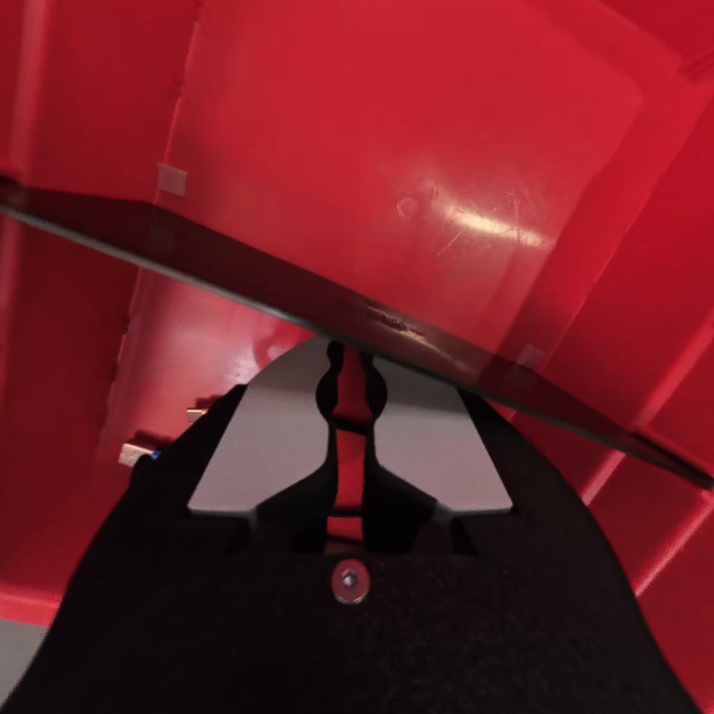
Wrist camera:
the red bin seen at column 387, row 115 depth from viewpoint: 5 inches
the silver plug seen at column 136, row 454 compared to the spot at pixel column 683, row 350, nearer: The spot at pixel column 683, row 350
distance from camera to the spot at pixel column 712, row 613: 3 inches
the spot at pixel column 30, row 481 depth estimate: 5 inches
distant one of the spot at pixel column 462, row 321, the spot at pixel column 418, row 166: The spot at pixel column 462, row 321
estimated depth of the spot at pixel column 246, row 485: 3 inches
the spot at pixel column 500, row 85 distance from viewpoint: 5 inches
